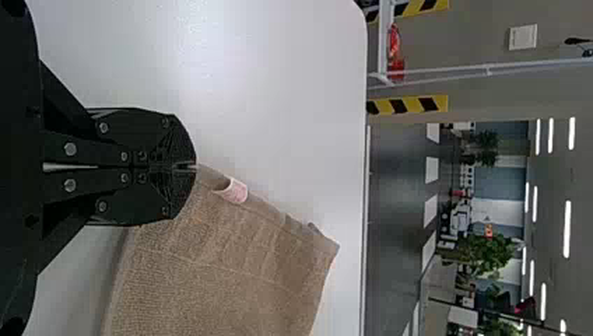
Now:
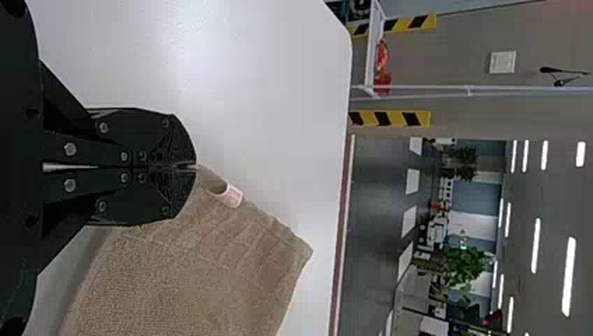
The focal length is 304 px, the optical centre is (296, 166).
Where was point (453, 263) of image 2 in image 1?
[479, 251]
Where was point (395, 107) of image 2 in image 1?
[410, 93]
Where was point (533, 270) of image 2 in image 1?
[566, 255]
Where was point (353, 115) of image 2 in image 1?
[367, 105]
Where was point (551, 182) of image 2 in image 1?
[581, 162]
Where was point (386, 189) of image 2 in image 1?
[405, 179]
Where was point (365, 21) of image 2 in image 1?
[375, 8]
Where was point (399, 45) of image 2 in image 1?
[411, 29]
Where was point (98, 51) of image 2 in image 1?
[110, 33]
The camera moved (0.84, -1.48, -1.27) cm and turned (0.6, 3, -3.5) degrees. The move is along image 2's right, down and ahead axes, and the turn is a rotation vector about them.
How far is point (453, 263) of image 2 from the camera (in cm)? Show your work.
Same point in image 1: (479, 251)
Lens distortion: small
Without the rotation = (479, 251) rotated by (-0.6, -3, 3.5) degrees = (453, 262)
Parallax in y = 262 − 263 = -1 px, too small to triangulate
Depth ≈ 792.7 cm
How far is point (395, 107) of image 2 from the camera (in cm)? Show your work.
Same point in image 1: (410, 93)
Lens distortion: small
Without the rotation = (410, 93) rotated by (-0.6, -3, 3.5) degrees = (396, 104)
Parallax in y = 104 − 107 = -3 px, too small to triangulate
Depth ≈ 199.8 cm
